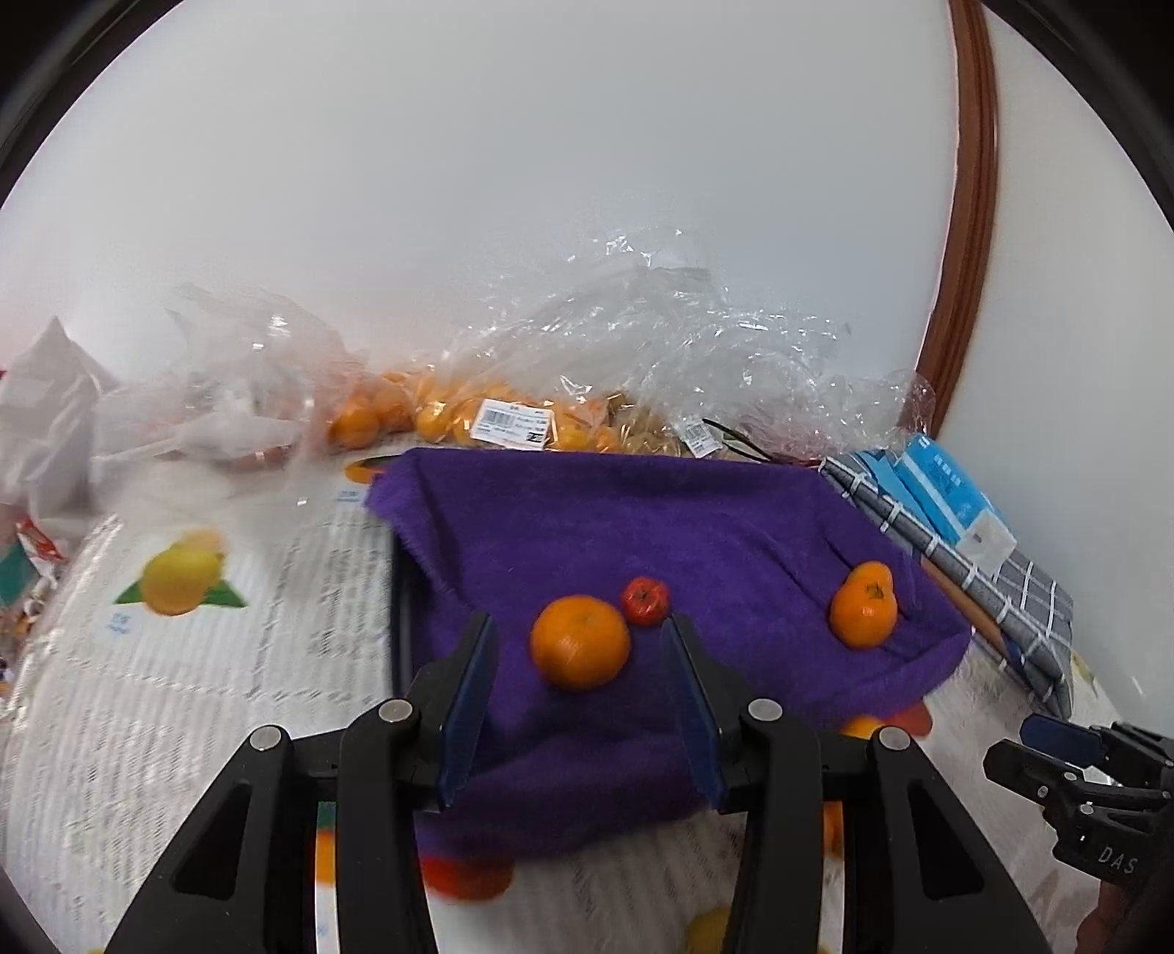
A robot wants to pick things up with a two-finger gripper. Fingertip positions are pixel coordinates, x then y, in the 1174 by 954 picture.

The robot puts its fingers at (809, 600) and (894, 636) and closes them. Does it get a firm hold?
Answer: Yes

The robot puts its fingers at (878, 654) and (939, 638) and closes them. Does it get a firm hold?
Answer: No

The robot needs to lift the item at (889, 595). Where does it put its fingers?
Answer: [[805, 591], [903, 644]]

